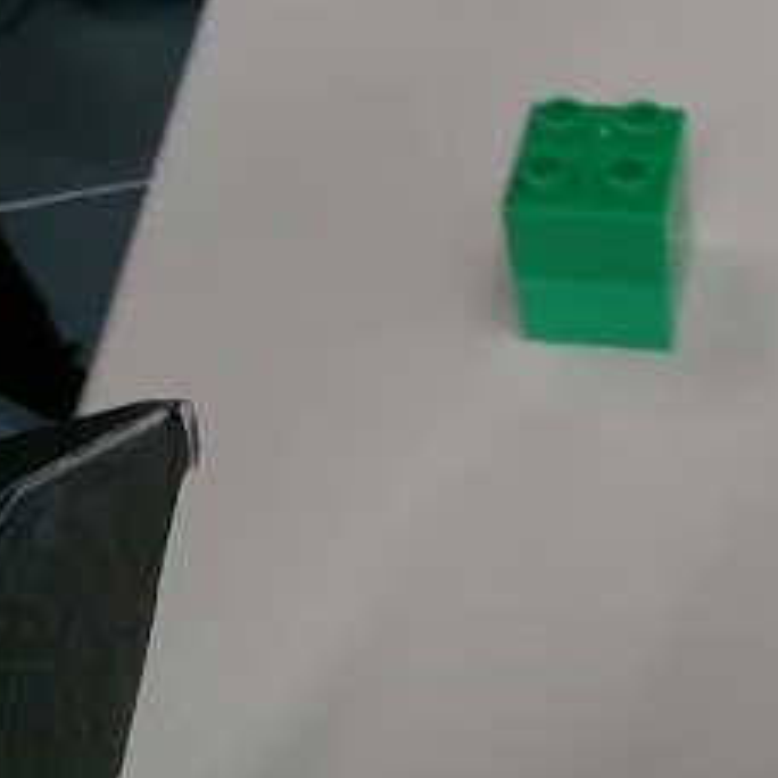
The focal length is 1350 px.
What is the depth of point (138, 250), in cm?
30.9
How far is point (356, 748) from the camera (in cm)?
20.9
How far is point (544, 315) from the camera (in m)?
0.26
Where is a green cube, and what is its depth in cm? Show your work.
Location: (595, 203)
Edges: (595, 107), (595, 342)
Size in pixels = 342 - 107 = 235 px
Physical size ≈ 4.5 cm
Depth = focal length · physical size / size in pixels = 1350 · 4.5 / 235 = 25.9 cm
